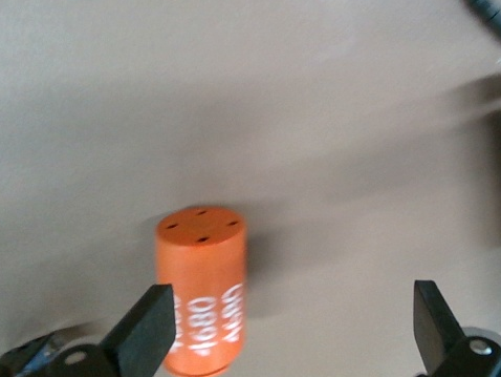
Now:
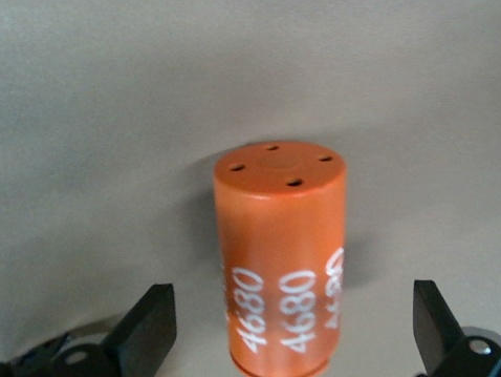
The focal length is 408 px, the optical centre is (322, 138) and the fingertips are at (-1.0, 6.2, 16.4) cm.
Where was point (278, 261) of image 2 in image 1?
[190, 290]
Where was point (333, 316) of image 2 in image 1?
[232, 332]
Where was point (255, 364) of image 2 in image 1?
[176, 362]
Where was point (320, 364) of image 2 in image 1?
[219, 366]
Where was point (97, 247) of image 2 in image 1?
[79, 272]
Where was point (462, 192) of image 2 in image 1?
[348, 250]
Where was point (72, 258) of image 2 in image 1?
[62, 279]
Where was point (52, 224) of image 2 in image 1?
[51, 254]
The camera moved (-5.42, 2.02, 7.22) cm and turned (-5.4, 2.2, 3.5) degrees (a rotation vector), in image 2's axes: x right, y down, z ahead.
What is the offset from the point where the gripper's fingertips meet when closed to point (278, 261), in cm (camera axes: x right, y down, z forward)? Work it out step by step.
In image 1: (190, 290)
Lens distortion: small
Without the rotation = (190, 290) rotated by (5.4, -2.2, -3.5) degrees = (185, 257)
Shift in x = 185 - 278 = -93 px
Pixels from centre = 185 - 322 = -137 px
Depth = (focal length * move right - pixels from centre * move ahead) / shift = (408 * (-5.42) - (-137) * 7.22) / (-93) = (-2211.36 - (-989.14)) / (-93) = -1222.22 / (-93) = 13.1 cm
Right of the camera = (x - centre x) * depth / focal length = (278 - 322) * 13.1 / 408 = -1.4 cm
Down from the camera = (y - centre y) * depth / focal length = (261 - 138) * 13.1 / 408 = 3.9 cm
Offset = (right, down, depth) - fingertips = (-1.4, 3.9, 13.1) - (-1.0, 6.2, 16.4) = (-0.4, -2.3, -3.3) cm
Between the fingers? no
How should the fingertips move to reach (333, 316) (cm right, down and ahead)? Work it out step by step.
In image 1: (232, 332)
Lens distortion: small
Without the rotation = (232, 332) rotated by (5.4, -2.2, -3.5) degrees = (230, 294)
Shift in x = 230 - 333 = -103 px
Pixels from centre = 230 - 322 = -92 px
Depth = (focal length * move right - pixels from centre * move ahead) / shift = (408 * (-5.42) - (-92) * 7.22) / (-103) = (-2211.36 - (-664.24)) / (-103) = -1547.12 / (-103) = 15.0 cm
Right of the camera = (x - centre x) * depth / focal length = (333 - 322) * 15.0 / 408 = 0.4 cm
Down from the camera = (y - centre y) * depth / focal length = (316 - 138) * 15.0 / 408 = 6.5 cm
Offset = (right, down, depth) - fingertips = (0.4, 6.5, 15.0) - (-1.0, 6.2, 16.4) = (1.4, 0.3, -1.4) cm
Between the fingers? yes
